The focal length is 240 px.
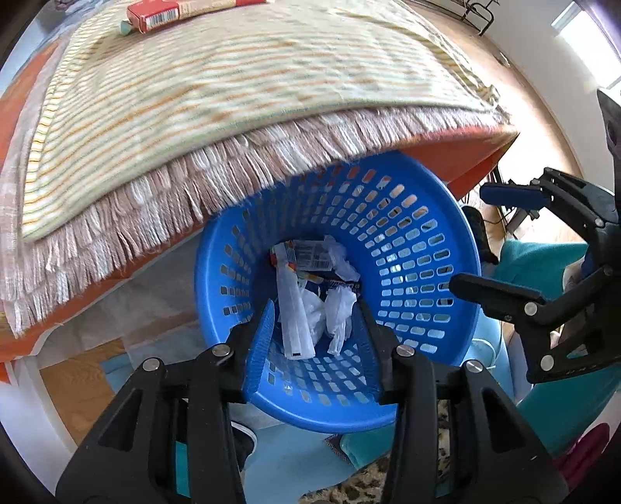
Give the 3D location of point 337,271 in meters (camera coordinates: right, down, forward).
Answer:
(0.043, 0.044, 0.392)

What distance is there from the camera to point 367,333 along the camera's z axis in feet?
0.29

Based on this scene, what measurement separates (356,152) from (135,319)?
44.1cm

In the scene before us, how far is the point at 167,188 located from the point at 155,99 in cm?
6.9

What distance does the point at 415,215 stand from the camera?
9.90 inches

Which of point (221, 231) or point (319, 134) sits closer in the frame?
point (319, 134)

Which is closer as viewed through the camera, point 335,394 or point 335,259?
point 335,394

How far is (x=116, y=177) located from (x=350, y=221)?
0.30 metres

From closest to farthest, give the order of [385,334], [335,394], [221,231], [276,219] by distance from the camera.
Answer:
1. [385,334]
2. [221,231]
3. [335,394]
4. [276,219]

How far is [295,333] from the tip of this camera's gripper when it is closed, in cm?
19.3

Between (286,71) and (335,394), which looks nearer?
(286,71)

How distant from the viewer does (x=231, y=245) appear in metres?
0.20

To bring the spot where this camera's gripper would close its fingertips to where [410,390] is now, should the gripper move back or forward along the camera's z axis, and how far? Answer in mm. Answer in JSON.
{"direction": "back", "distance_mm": 76}

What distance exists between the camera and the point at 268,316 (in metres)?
0.10

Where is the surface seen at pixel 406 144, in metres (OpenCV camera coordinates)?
(0.068, -0.072, 0.152)

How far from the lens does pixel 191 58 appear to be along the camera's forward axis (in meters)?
0.12

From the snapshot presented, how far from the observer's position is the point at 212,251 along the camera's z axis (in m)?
0.16

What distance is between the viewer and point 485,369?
0.188ft

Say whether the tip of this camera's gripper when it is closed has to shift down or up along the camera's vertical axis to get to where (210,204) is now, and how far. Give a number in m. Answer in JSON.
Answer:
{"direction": "up", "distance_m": 0.055}

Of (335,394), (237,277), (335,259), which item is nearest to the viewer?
(335,394)

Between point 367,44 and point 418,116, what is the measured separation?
9.4cm

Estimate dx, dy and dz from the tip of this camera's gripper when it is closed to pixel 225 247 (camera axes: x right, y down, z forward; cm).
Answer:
(-7.0, -3.3, 5.7)

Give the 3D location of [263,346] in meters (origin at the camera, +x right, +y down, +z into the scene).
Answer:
(-0.020, 0.043, 0.094)

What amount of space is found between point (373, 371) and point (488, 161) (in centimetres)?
44.0

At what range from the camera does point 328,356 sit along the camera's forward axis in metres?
0.33

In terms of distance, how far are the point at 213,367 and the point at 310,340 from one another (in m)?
0.25

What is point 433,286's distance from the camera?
25.1 cm
